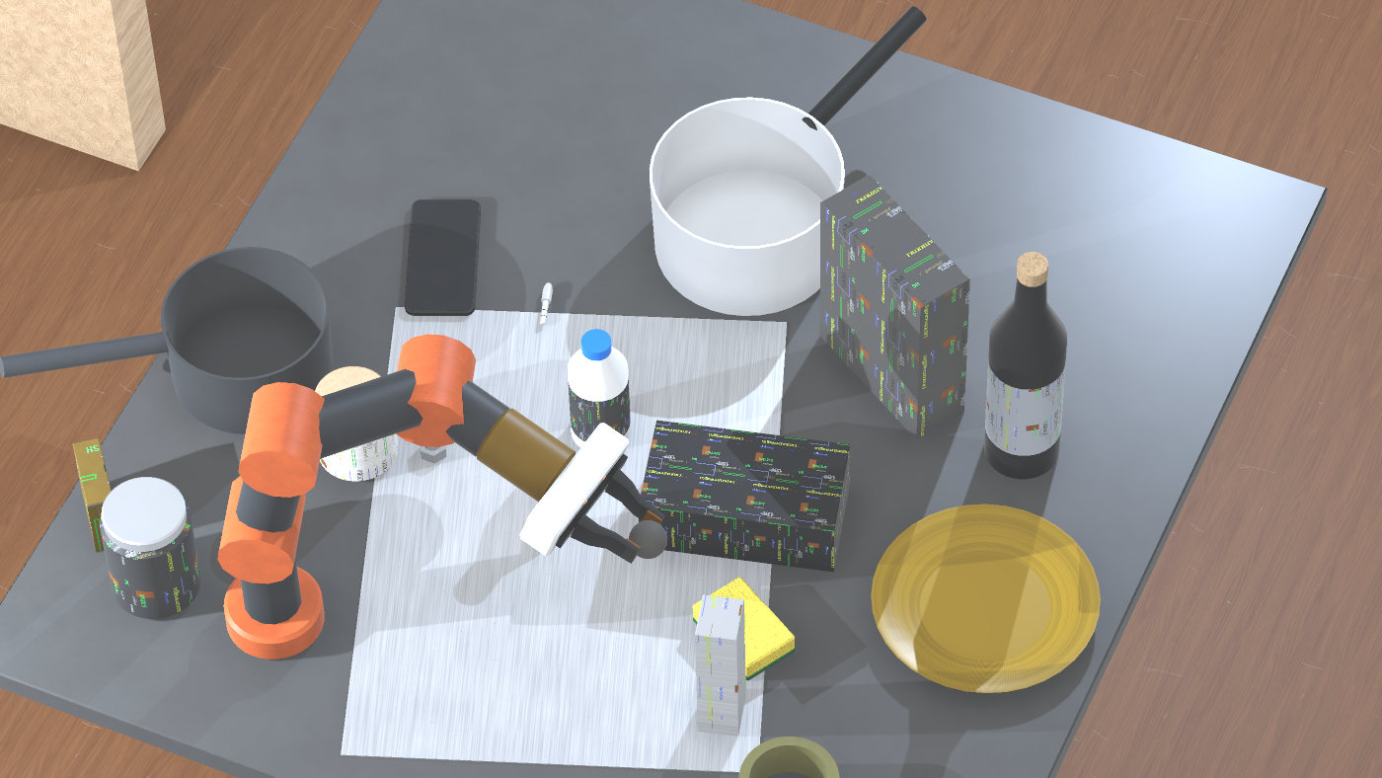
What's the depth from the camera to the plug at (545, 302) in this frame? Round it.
About 519 cm.
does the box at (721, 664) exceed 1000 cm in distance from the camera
No.
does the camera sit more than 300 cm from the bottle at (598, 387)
Yes.
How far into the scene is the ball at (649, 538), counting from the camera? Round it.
About 478 cm.
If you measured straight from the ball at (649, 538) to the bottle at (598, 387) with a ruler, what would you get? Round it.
About 27 cm.
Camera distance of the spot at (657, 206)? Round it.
About 513 cm.
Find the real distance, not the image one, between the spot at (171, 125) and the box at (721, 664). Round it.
About 163 cm.
